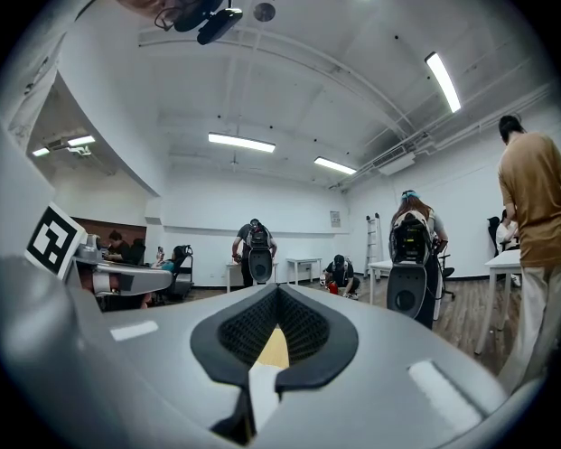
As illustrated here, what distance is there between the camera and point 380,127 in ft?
19.120

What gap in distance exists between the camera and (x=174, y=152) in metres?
6.892

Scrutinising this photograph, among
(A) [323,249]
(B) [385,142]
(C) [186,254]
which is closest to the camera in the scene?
(C) [186,254]

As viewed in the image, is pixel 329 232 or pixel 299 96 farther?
pixel 329 232

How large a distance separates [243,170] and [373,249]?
11.577 metres

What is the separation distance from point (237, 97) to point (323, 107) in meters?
4.012

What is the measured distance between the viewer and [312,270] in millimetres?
10382

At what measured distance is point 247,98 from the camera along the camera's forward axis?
4728 millimetres

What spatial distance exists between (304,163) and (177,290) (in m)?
10.764

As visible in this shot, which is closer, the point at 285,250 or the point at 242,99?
the point at 242,99

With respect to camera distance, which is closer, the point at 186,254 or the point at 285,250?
the point at 186,254

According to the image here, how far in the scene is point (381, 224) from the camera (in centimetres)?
933.8

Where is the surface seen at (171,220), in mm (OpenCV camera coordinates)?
(-6773, -162, 7295)

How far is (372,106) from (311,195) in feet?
25.061

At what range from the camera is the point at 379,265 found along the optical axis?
3.881 metres

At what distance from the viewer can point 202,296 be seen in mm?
6331

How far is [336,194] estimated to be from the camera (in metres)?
12.423

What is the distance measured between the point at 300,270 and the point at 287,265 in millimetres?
1186

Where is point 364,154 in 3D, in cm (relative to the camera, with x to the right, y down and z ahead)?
(579.9, -477.3, 808.2)

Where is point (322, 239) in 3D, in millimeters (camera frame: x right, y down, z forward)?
(3490, 1276, 11200)

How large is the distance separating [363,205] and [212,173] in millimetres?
12177

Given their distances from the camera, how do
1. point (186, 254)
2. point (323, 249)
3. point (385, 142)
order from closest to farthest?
point (186, 254) → point (385, 142) → point (323, 249)

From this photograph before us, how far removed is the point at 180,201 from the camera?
763.1 centimetres
